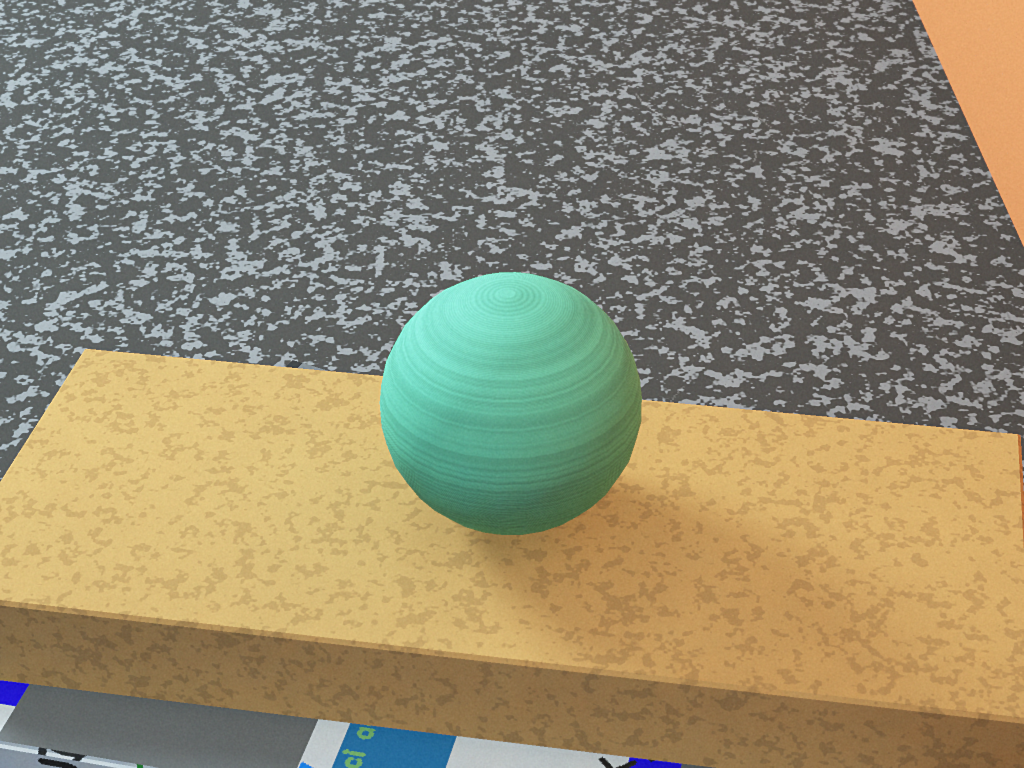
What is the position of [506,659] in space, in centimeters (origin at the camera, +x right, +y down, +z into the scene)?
(-0.1, 5.4, 37.0)

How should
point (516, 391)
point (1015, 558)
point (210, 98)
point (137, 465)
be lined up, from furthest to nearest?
1. point (210, 98)
2. point (137, 465)
3. point (1015, 558)
4. point (516, 391)

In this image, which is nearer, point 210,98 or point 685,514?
point 685,514

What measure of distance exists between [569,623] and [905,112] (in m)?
0.423

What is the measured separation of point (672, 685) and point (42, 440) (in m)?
0.160

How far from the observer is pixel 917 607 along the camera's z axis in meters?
0.380

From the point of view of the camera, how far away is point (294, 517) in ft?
1.334

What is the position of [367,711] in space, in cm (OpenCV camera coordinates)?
(-3.0, 6.7, 38.5)

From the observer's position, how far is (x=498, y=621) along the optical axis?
379mm

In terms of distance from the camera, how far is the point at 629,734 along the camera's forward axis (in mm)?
375

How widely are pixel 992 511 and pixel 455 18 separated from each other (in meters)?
0.477

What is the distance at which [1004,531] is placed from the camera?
1.306 ft

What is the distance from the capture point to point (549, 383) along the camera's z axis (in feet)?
1.202

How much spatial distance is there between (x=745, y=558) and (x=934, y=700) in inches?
2.07

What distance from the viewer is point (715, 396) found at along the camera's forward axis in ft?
1.949

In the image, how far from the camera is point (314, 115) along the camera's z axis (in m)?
0.753

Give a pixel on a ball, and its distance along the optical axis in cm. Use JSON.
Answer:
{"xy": [510, 403], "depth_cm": 36.5}
